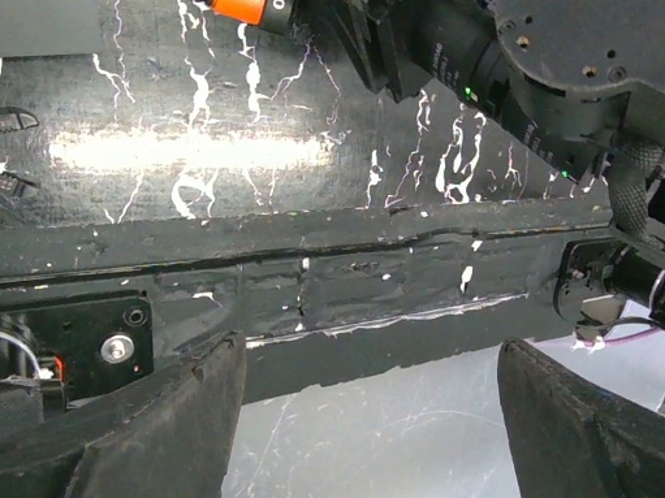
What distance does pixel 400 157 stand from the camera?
0.43m

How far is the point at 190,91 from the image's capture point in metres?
0.34

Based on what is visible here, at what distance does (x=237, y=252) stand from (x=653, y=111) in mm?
292

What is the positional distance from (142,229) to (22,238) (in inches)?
2.57

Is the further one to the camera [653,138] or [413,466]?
[413,466]

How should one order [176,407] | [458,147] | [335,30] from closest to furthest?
[176,407] < [335,30] < [458,147]

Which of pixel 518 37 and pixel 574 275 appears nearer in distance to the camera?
pixel 518 37

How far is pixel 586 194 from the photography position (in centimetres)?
55.2

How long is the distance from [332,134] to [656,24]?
0.26 m

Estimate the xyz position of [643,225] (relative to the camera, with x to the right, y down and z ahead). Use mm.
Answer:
(126, -10, 219)

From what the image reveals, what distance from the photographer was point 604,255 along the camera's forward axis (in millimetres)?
593

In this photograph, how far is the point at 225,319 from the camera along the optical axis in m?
0.41

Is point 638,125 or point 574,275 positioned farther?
point 574,275

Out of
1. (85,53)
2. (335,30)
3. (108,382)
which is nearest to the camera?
(85,53)

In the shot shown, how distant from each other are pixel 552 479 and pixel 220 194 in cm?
30.9

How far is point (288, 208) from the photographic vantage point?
1.320 ft

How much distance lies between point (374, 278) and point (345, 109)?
142 millimetres

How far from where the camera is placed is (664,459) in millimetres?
63

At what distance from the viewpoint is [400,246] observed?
46.8cm

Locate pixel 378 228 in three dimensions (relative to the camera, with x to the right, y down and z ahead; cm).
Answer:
(3.7, -1.6, 44.9)

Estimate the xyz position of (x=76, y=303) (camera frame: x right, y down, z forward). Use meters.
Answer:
(-0.157, 0.034, 0.358)

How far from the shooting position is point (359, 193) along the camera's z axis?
425mm

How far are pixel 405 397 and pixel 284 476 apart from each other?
13.2 centimetres
